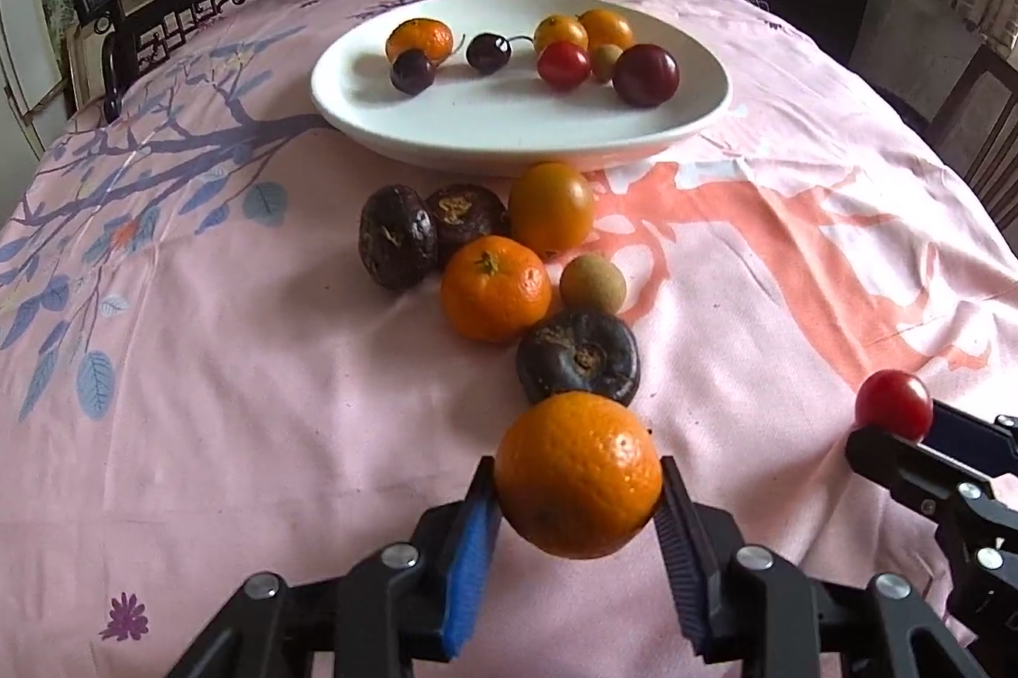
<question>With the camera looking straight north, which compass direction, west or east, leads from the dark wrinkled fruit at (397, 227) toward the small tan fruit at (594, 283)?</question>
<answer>east</answer>
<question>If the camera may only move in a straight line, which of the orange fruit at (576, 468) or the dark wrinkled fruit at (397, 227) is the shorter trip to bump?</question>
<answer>the orange fruit</answer>
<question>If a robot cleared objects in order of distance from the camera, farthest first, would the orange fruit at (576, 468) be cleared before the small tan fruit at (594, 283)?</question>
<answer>no</answer>
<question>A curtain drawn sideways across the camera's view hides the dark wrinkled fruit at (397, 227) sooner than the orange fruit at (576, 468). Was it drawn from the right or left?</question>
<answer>left</answer>
